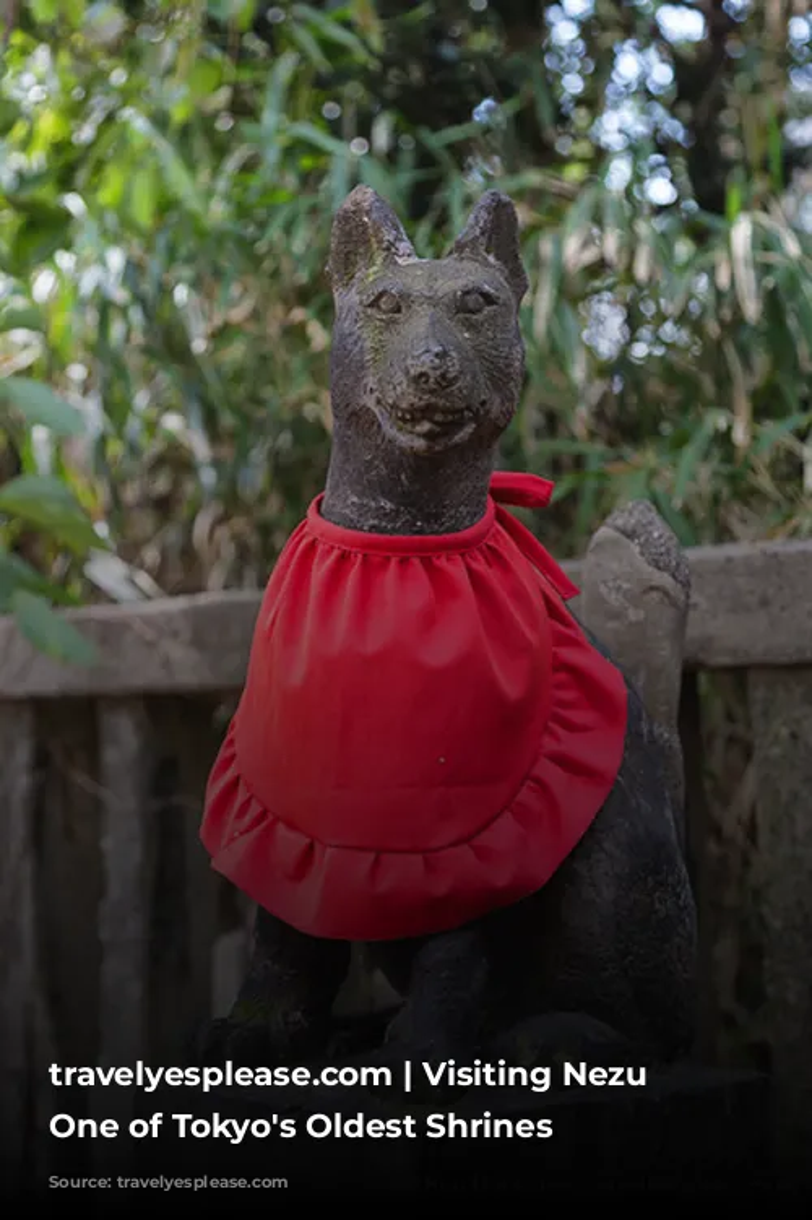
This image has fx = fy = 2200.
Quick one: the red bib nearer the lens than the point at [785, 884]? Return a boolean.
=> true
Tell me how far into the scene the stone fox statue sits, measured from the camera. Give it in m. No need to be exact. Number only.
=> 1.5
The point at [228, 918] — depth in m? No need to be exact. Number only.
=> 2.1
